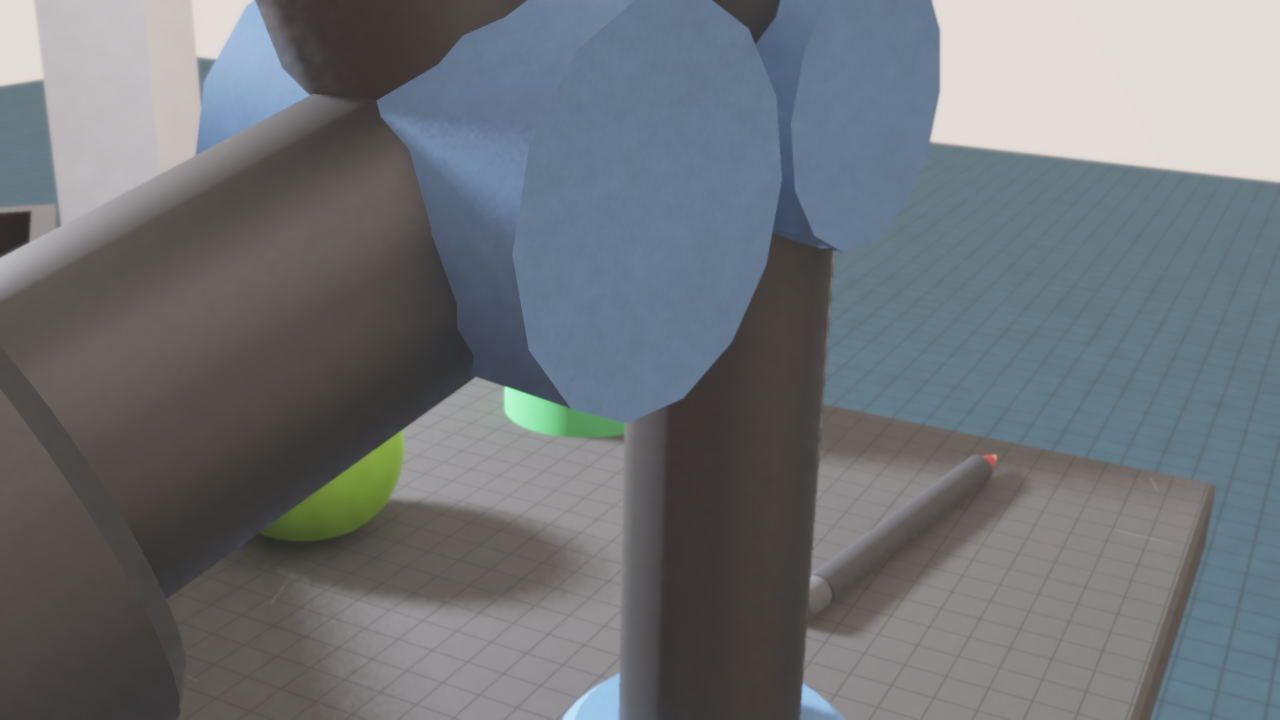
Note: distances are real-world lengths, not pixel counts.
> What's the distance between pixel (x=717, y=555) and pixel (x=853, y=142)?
Around 86 mm.
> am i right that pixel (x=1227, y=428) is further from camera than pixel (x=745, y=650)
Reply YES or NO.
YES.
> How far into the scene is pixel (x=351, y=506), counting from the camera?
Around 451 mm.
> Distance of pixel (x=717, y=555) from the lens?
Around 278 mm.
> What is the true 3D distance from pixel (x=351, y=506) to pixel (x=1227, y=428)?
Around 2356 mm.
